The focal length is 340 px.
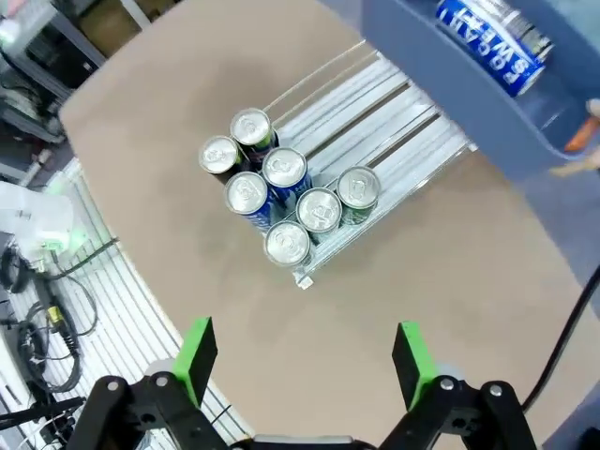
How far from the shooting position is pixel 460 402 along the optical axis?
8.7 cm

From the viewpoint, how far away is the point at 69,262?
71.6cm

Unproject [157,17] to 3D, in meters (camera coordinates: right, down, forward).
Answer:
(-0.790, -1.202, 1.491)

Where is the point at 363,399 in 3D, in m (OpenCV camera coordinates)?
(0.099, 0.259, 0.474)

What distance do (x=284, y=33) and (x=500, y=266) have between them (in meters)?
0.574

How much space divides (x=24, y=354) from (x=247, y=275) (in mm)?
734

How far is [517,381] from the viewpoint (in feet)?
1.455

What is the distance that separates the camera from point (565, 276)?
455mm

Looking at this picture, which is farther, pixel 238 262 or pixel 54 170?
pixel 54 170

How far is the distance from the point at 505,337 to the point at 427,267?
0.185 metres

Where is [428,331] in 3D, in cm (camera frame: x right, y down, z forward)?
(19.8, 15.1, 47.6)

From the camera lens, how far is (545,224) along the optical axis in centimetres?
47.3

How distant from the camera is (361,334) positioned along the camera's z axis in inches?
19.27

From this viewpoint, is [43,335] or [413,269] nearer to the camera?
[413,269]

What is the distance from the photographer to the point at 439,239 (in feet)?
1.616

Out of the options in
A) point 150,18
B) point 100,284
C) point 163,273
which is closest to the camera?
point 163,273

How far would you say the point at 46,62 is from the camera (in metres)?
1.466

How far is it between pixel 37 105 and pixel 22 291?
1.404 meters

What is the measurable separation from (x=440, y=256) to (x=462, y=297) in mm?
75

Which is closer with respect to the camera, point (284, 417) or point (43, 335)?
point (284, 417)

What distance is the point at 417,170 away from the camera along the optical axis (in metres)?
0.506

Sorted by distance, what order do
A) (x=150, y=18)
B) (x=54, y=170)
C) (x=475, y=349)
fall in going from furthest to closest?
1. (x=54, y=170)
2. (x=150, y=18)
3. (x=475, y=349)

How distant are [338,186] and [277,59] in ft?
1.104
